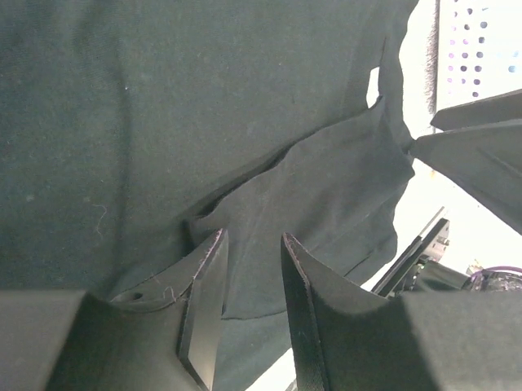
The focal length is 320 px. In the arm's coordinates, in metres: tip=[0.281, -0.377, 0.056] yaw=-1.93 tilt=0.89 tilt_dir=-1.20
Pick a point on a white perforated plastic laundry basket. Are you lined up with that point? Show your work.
White perforated plastic laundry basket: pixel (479, 30)
Where the gripper would land if lowered straight down: (214, 218)
Offset right in the image ~ 0.231 m
Offset up in the image ~ 0.109 m
Image right, in the arm's axes = (cos(yaw), sin(yaw)) = (cos(-1.93), sin(-1.93)) = (-0.352, -0.936)
Image up, in the arm's axes = (-sin(yaw), cos(yaw)) = (0.936, -0.352)
Move = offset right * image right + offset up * image up = 0.231 * (-0.352, -0.936) + 0.109 * (0.936, -0.352) = (0.021, -0.255) m
Target = tip + move = (0.281, -0.377) + (0.021, -0.255) = (0.302, -0.632) m
Distance to move = sqrt(0.021**2 + (-0.255)**2) = 0.256 m
Lined up (within 0.02 m)? 0.256 >= 0.02, so no
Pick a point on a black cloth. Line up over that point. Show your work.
Black cloth: pixel (152, 116)
Where the gripper would land if lowered straight down: (214, 218)
Offset right in the image ~ -0.025 m
Offset up in the image ~ 0.053 m
Image right, in the arm's axes = (cos(yaw), sin(yaw)) = (cos(-1.93), sin(-1.93)) = (-0.352, -0.936)
Image up, in the arm's axes = (-sin(yaw), cos(yaw)) = (0.936, -0.352)
Move = offset right * image right + offset up * image up = -0.025 * (-0.352, -0.936) + 0.053 * (0.936, -0.352) = (0.058, 0.005) m
Target = tip + move = (0.281, -0.377) + (0.058, 0.005) = (0.339, -0.372) m
Distance to move = sqrt(0.058**2 + 0.005**2) = 0.058 m
Lined up to begin with (within 0.02 m)? 0.058 >= 0.02, so no
